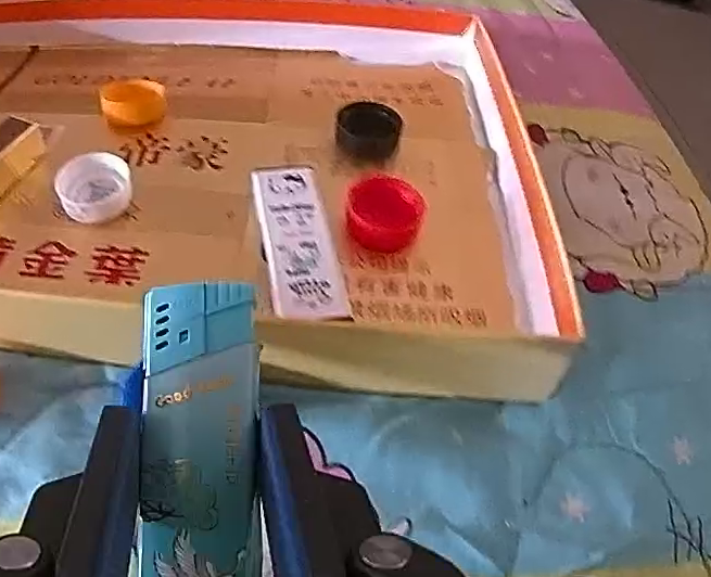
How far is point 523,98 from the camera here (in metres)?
0.357

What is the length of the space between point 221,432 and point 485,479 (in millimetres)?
107

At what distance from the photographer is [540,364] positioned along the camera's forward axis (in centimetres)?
20.2

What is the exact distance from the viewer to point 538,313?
232mm

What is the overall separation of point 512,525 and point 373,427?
2.08 inches

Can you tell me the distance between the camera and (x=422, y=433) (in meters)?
0.203

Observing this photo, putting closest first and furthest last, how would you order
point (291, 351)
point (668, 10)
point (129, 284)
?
point (291, 351) → point (129, 284) → point (668, 10)

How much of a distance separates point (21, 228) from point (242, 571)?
19.2 cm

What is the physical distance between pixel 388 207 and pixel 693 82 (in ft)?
5.617

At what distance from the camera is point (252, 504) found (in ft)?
0.373

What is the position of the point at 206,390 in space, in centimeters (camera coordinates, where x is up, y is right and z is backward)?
(-1.9, -2.7, -12.0)

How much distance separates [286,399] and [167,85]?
0.650ft

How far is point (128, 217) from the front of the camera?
25.3 centimetres

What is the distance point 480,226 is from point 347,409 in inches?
4.18

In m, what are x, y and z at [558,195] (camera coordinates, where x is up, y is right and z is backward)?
(0.041, 0.095, -0.297)

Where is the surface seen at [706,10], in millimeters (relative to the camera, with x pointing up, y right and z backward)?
(957, 1338, -2043)

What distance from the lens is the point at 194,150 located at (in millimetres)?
282

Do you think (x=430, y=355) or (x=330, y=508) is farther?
(x=430, y=355)

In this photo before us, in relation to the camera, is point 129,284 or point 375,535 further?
point 129,284

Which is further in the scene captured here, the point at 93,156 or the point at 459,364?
the point at 93,156

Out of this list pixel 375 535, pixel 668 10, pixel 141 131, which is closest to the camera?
pixel 375 535

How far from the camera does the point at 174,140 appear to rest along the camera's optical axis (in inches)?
11.27

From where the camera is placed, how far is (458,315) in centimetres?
23.9
